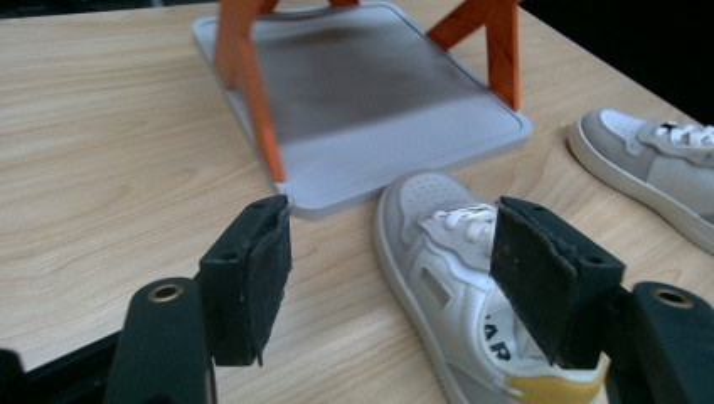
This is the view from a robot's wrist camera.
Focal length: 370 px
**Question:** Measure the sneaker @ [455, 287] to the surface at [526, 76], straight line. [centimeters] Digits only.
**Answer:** 33.4

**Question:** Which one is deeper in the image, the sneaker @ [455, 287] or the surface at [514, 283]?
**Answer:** sneaker @ [455, 287]

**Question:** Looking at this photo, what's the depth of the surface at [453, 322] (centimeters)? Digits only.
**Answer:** 16.7

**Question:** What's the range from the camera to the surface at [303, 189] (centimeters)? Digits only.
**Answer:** 25.1

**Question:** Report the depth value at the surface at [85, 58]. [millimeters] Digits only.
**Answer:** 312

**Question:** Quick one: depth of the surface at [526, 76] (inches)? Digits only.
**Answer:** 16.2

